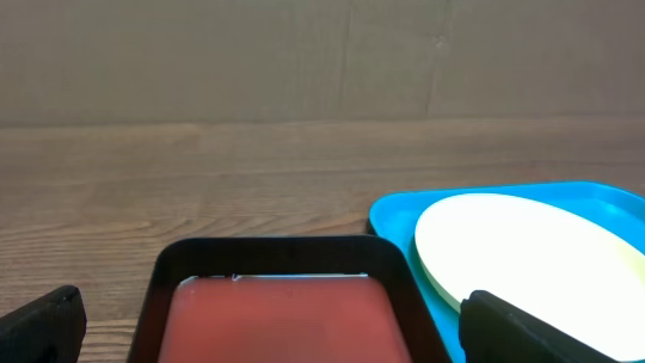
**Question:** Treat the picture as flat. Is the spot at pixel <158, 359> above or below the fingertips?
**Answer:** below

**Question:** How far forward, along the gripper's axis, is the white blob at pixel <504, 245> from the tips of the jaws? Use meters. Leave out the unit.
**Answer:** 0.219

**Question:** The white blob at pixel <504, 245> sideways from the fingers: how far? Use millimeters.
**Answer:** right: 212

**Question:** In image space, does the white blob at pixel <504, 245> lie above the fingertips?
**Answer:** yes

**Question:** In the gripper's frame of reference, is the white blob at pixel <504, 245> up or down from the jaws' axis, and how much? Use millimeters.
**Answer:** down: 146

